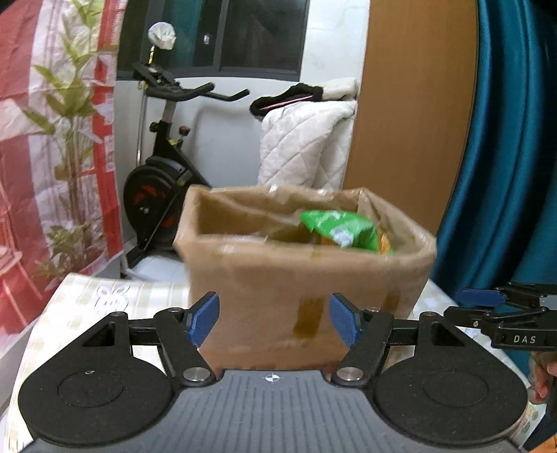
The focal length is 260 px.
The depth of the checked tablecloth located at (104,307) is 15.1 in.
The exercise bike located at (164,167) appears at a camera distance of 42.5 in.
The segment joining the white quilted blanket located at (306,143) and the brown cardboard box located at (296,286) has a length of 23.6 in.
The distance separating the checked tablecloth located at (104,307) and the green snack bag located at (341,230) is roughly 16.2 in.
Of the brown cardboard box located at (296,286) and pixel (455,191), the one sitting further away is pixel (455,191).
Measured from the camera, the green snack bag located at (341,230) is 11.8 in away.
